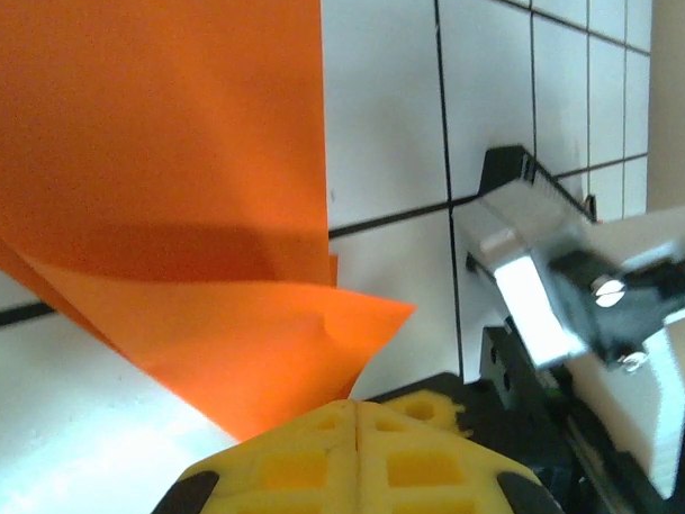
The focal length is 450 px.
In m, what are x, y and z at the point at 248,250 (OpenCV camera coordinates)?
(-0.029, -0.002, 0.136)

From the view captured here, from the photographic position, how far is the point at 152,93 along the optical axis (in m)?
0.113

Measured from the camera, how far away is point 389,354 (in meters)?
0.187

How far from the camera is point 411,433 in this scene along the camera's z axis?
7.5cm

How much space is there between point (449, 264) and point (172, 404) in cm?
14.1

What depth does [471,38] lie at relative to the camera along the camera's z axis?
21.8 centimetres

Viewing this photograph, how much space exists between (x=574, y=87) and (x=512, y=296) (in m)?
0.269

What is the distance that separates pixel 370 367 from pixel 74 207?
0.120 m

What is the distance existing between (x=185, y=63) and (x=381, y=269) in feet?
0.334

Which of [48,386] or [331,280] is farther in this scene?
[331,280]

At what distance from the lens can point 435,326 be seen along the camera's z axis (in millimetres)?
211

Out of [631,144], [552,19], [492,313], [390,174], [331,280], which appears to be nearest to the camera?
[331,280]

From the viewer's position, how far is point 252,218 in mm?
136

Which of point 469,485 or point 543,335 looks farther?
point 543,335

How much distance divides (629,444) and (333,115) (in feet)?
0.448

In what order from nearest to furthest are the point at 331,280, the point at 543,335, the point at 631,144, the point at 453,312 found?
the point at 543,335 → the point at 331,280 → the point at 453,312 → the point at 631,144

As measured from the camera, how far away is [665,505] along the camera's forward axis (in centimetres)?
10.6

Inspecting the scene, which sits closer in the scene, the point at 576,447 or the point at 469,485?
the point at 469,485

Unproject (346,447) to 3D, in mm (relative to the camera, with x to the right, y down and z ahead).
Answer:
(1, 31, 71)

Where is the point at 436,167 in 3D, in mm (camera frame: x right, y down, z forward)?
(43, -41, 203)

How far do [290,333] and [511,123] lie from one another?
187 millimetres

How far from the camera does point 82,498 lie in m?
0.107

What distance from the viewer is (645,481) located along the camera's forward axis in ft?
0.367
